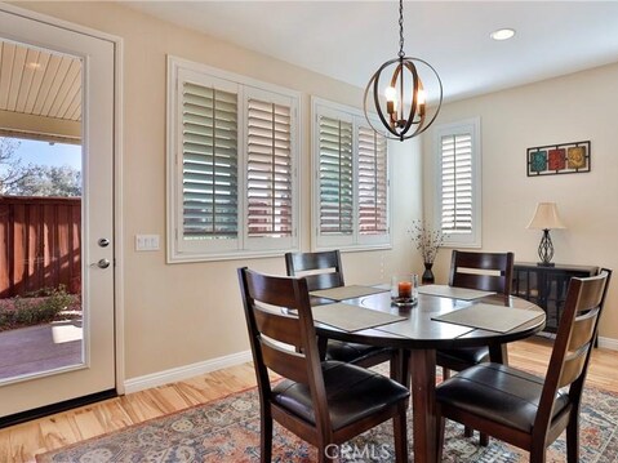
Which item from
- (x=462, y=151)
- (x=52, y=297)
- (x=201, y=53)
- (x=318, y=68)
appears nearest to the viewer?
(x=52, y=297)

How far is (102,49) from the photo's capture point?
109 inches

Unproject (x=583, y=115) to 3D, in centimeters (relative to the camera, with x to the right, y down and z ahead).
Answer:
(263, -111, 363)

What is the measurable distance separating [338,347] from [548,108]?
3361 millimetres

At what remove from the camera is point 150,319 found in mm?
3007

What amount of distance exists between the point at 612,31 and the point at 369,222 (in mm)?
2644

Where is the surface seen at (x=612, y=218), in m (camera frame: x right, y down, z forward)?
(2.78, -0.12, 3.45)

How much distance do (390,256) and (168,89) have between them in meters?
2.80

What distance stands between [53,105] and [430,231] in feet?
12.7

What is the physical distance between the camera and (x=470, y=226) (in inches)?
179

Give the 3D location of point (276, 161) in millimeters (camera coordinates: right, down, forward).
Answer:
(-273, -613, 3606)

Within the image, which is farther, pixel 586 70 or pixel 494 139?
pixel 494 139

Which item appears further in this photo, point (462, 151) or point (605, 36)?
point (462, 151)

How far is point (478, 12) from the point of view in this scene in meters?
2.69

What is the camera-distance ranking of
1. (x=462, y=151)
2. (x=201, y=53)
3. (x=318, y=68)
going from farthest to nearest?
(x=462, y=151) → (x=318, y=68) → (x=201, y=53)

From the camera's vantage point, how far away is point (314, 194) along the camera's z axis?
152 inches

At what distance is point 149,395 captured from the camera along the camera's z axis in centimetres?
287

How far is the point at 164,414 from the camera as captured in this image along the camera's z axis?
101 inches

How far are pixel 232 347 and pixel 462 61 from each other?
3214 millimetres

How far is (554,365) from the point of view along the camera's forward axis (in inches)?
51.8

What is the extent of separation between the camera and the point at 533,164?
13.1 feet

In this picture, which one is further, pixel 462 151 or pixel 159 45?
pixel 462 151

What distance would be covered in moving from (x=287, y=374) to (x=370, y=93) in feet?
12.1
